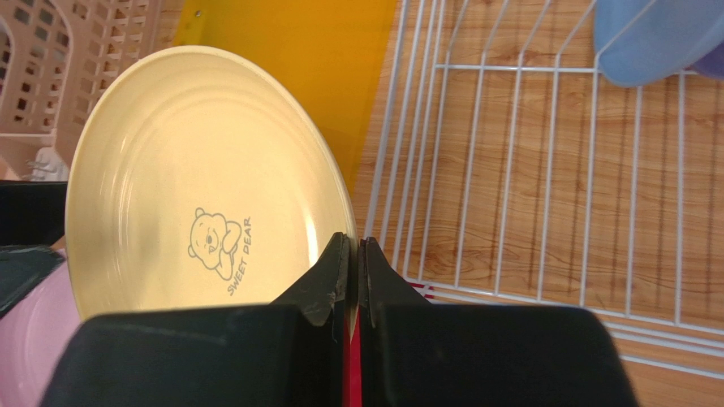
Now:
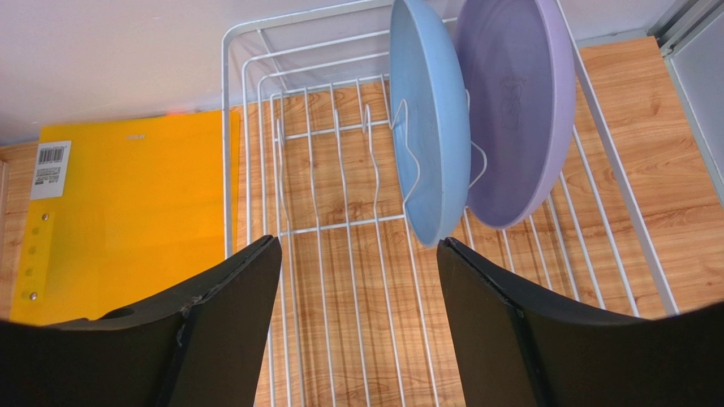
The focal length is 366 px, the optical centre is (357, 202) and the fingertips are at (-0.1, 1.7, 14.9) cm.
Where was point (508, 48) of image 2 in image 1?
out of view
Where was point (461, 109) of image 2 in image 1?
out of view
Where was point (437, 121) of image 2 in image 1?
out of view
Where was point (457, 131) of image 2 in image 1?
out of view
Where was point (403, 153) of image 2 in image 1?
[610, 1]
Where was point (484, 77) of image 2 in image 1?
out of view
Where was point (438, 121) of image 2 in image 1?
out of view
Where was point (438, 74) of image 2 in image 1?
out of view
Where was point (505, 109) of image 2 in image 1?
out of view
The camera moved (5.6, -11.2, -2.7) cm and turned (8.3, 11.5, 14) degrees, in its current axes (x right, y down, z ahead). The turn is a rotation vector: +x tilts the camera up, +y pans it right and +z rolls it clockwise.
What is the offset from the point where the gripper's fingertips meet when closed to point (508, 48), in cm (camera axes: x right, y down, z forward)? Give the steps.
Match in image 1: out of view, so can't triangulate
Depth ≈ 28.9 cm
Right of the camera = (x - centre x) × depth / focal length = (508 - 357) × 28.9 / 366 = 11.9 cm
Down from the camera = (y - centre y) × depth / focal length = (48 - 202) × 28.9 / 366 = -12.2 cm
Offset = (right, down, depth) - fingertips = (11.9, -12.2, 28.9) - (-0.1, 1.7, 14.9) = (12.0, -13.9, 14.0) cm
If I closed now, would that point be between the fingertips? no
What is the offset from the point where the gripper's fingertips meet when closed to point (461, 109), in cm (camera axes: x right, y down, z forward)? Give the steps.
Match in image 1: out of view, so can't triangulate
Depth ≈ 21.0 cm
Right of the camera = (x - centre x) × depth / focal length = (461 - 357) × 21.0 / 366 = 6.0 cm
Down from the camera = (y - centre y) × depth / focal length = (109 - 202) × 21.0 / 366 = -5.3 cm
Offset = (right, down, depth) - fingertips = (6.0, -5.3, 21.0) - (-0.1, 1.7, 14.9) = (6.1, -7.0, 6.1) cm
If I closed now, would that point be between the fingertips? no
